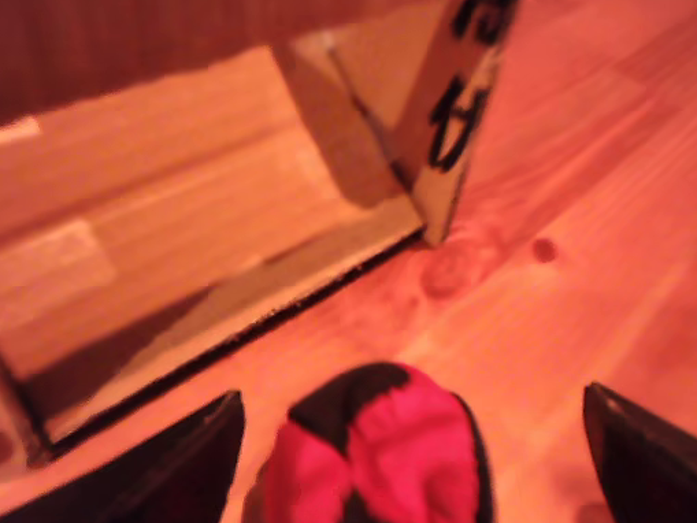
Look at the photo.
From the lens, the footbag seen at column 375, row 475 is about 0.136 meters away.
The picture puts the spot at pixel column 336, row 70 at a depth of 0.225 meters.
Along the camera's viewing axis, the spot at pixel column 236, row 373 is 0.189 meters out.
